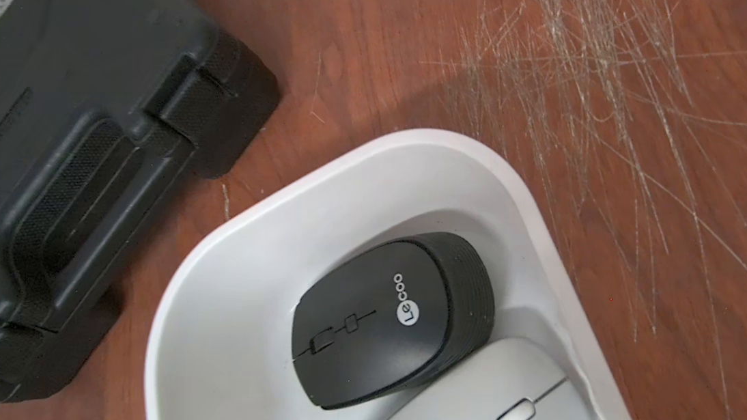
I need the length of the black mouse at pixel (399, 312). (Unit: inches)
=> Around 3.7 inches long.
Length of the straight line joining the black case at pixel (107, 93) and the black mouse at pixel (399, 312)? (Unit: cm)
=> Looks like 19.3 centimetres.
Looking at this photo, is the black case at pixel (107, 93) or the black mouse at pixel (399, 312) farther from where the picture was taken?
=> That would be the black case.
